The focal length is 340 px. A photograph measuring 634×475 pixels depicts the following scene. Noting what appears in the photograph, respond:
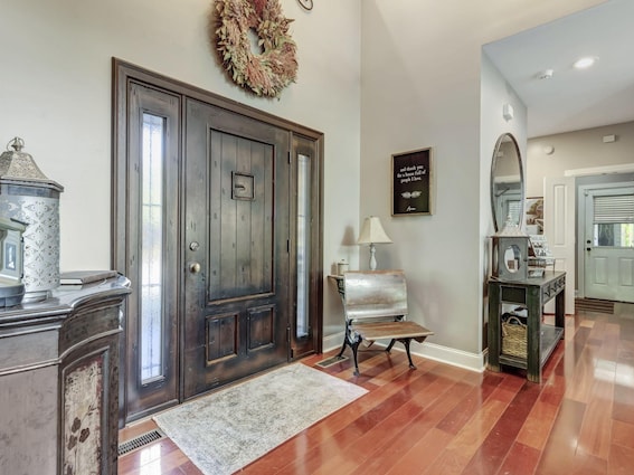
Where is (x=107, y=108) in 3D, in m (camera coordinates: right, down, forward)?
(-1.19, -0.73, 1.96)

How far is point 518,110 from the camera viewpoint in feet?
12.6

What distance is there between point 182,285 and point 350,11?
10.7ft

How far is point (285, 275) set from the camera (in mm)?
3005

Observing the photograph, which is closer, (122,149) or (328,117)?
(122,149)

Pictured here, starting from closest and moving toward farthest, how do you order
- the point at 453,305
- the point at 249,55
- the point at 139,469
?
the point at 139,469 → the point at 249,55 → the point at 453,305

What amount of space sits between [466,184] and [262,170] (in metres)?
1.78

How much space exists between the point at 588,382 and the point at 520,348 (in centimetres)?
53

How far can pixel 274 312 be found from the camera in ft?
9.55

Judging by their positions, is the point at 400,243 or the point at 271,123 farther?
the point at 400,243

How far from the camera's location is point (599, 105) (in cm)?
409

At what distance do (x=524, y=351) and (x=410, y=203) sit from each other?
1.58 metres

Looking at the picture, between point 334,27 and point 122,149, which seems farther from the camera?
point 334,27

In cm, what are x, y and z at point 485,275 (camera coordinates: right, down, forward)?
(150, 34, 299)

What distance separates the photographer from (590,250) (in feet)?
20.3

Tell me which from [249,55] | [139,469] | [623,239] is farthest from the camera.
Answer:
[623,239]

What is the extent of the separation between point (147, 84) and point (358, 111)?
7.36 ft

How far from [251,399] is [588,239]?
6.76m

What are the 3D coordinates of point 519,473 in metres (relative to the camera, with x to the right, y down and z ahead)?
(0.98, 1.14, 1.63)

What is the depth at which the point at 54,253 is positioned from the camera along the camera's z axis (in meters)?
1.13

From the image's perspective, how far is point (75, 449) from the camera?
106 cm

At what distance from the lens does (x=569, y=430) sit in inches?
77.6

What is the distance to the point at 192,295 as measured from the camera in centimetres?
237
